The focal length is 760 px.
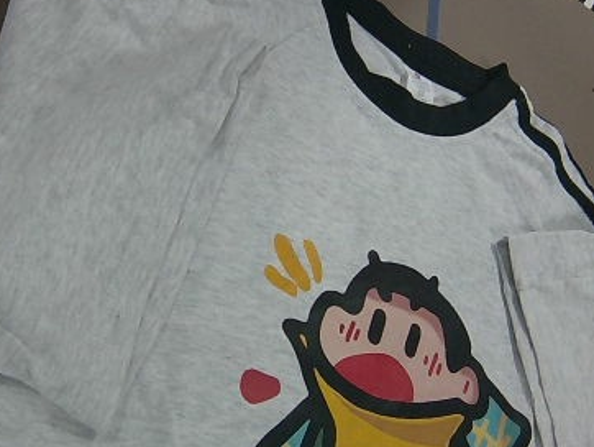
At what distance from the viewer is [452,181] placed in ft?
1.616

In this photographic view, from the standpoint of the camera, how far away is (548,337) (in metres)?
0.509

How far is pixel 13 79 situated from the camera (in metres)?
0.301

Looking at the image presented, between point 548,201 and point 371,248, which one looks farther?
point 548,201

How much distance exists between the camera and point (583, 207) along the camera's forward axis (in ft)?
1.890

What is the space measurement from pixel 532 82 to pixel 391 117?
0.167 meters

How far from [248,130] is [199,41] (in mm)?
52

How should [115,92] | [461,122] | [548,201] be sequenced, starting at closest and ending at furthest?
1. [115,92]
2. [461,122]
3. [548,201]

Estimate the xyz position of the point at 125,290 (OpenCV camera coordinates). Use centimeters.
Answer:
(-7.5, 2.9, 32.7)

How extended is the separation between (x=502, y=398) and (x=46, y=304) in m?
0.292

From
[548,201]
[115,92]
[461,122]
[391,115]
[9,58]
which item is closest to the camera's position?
[9,58]

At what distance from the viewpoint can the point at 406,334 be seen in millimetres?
433

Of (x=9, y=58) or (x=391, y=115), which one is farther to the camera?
(x=391, y=115)

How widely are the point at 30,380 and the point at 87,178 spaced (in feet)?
0.299

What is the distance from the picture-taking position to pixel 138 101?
35.7 centimetres

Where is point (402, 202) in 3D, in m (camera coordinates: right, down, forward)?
(0.062, -0.012, 0.458)

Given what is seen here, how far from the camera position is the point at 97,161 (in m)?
0.334

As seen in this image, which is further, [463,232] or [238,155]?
[463,232]

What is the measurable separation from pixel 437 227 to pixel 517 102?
0.438ft

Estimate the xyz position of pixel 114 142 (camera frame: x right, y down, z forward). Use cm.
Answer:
(-8.4, -3.7, 34.3)

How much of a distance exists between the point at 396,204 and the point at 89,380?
0.720 feet

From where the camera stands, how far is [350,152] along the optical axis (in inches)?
17.40

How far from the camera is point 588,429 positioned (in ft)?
1.667
